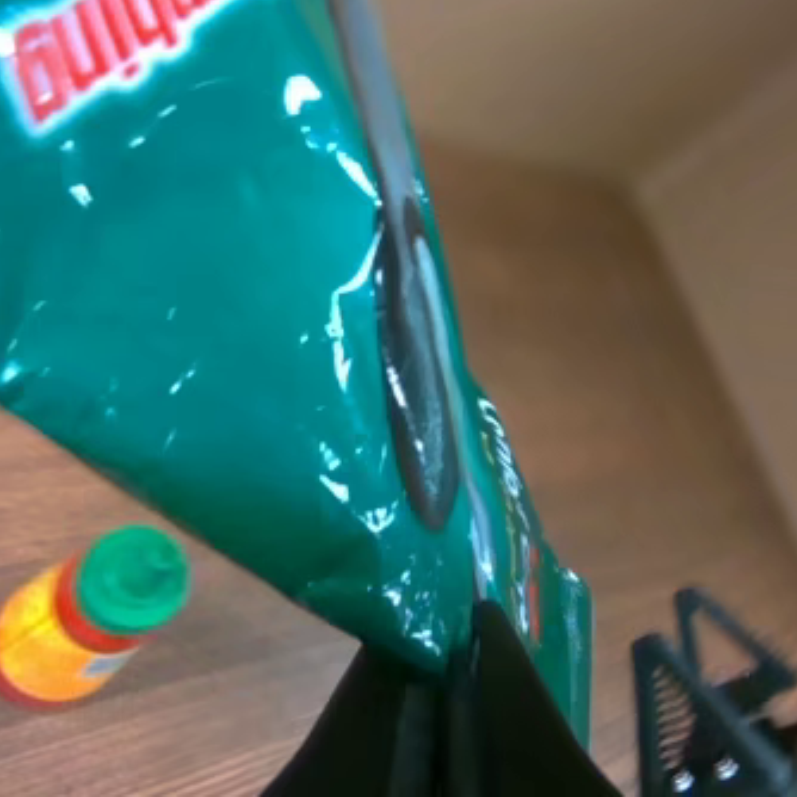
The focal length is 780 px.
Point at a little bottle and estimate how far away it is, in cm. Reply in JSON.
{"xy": [79, 616], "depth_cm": 28.5}
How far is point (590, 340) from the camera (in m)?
0.827
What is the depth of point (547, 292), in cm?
81.7
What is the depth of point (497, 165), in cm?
87.3
